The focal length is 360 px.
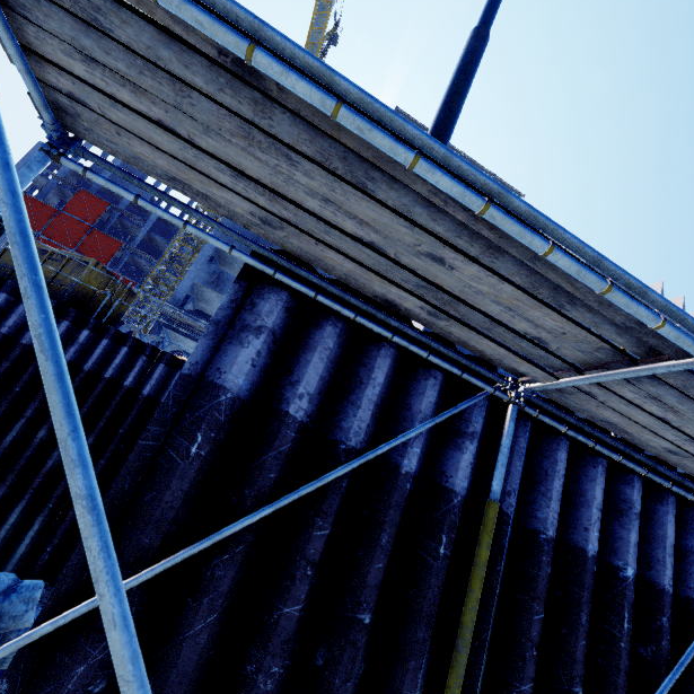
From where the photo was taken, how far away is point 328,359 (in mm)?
2861

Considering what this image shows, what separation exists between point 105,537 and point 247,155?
1.88 m

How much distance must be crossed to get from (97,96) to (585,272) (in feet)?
8.75

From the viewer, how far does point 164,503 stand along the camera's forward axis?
225 cm

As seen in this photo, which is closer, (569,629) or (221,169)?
(221,169)

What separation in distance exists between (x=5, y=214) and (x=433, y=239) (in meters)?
1.77

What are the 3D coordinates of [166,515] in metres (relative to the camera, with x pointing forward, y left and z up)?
(2.24, 1.12, -1.04)

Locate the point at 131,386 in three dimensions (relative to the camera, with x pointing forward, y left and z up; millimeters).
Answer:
(9398, 5628, -1026)

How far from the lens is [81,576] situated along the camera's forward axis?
86.5 inches

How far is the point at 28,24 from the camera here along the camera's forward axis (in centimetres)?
171

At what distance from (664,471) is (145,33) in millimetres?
5259

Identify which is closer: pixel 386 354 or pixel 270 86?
pixel 270 86

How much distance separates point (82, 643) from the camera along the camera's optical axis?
1.99 meters

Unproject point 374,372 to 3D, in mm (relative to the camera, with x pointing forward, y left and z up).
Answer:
(2948, -219, -210)

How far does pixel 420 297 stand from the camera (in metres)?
2.58

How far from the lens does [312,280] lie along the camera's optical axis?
2816 millimetres

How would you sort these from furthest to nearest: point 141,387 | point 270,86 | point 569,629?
point 141,387, point 569,629, point 270,86

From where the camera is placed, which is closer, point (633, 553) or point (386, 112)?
point (386, 112)

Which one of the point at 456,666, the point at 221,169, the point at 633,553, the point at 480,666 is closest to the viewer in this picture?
the point at 221,169

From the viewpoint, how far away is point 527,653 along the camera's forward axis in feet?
9.35

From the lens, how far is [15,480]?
322 inches

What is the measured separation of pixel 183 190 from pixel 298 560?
2.65 m

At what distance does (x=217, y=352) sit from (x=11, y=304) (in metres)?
9.77
